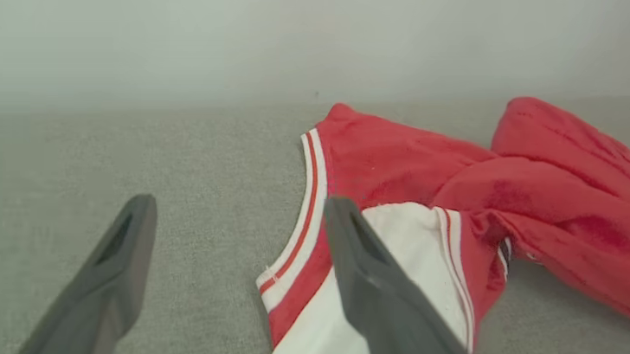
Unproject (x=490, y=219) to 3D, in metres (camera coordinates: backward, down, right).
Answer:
(-0.260, 0.023, 0.095)

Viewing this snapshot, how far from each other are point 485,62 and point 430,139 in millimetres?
385

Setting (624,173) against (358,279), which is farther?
(624,173)

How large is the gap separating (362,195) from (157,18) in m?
0.31

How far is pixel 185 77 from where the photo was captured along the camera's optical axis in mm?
492

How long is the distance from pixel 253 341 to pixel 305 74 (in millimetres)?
402

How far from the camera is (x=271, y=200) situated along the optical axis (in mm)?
295

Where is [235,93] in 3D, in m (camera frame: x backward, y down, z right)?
(-0.534, -0.108, -0.101)

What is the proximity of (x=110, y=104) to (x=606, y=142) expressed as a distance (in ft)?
1.55

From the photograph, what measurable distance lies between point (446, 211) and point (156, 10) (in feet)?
1.17

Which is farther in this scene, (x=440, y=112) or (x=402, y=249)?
(x=440, y=112)

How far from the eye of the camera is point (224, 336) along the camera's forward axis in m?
0.21

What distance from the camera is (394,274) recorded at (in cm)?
8.5

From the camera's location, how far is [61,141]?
30.0 centimetres

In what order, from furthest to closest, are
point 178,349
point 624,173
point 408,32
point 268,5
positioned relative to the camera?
point 408,32, point 268,5, point 624,173, point 178,349

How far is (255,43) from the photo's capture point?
0.50 metres

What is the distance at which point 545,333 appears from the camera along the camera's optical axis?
0.27 meters

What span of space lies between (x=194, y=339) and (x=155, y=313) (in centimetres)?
2.5

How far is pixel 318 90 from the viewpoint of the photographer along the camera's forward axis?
57.7 cm

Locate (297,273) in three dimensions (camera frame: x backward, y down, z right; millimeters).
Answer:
(-244, 55, -11)

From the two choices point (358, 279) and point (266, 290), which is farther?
point (266, 290)

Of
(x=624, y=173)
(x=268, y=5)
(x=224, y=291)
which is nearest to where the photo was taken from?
(x=224, y=291)

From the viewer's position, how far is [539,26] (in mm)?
638
